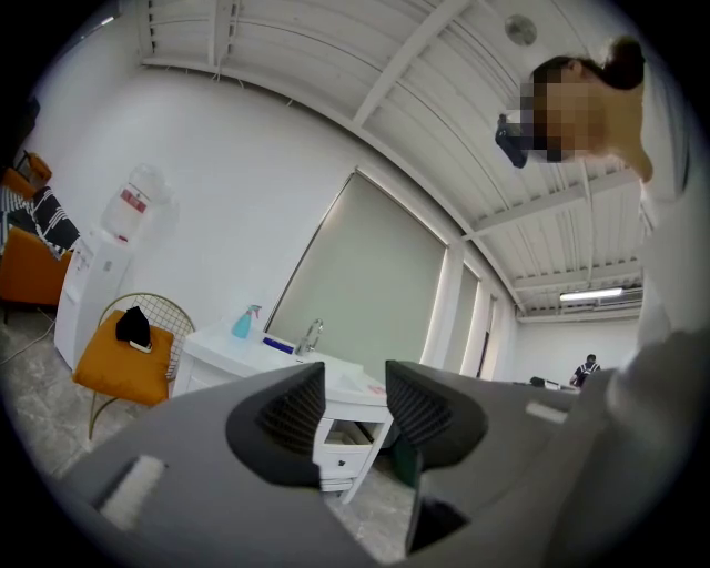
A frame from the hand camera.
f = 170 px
Range to the spot at pixel <331, 212>?
a. 1.41 meters
b. 3.07 meters
=> a.
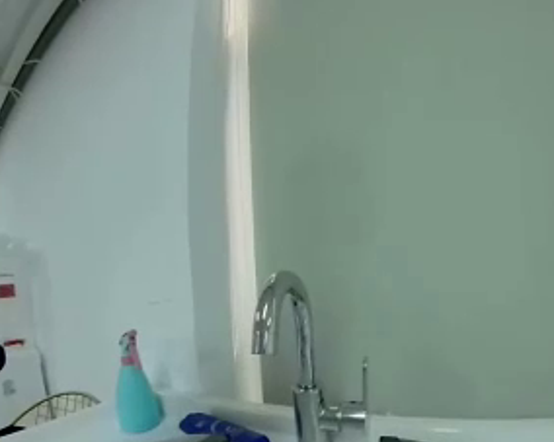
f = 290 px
Range to the spot at pixel <410, 148>?
a. 1.63 meters
b. 0.94 meters
c. 2.81 meters
d. 0.55 meters
=> d.
